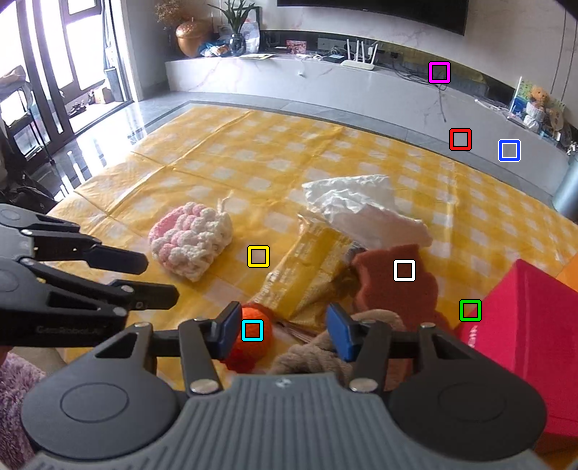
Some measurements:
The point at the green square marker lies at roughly 23.9 centimeters from the camera.
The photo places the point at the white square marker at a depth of 21.8 centimeters.
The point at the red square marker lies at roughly 129.2 centimeters from the camera.
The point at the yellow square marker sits 29.3 centimeters from the camera.
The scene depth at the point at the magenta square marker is 126.4 centimeters.
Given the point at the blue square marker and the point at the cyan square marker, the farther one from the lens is the point at the blue square marker.
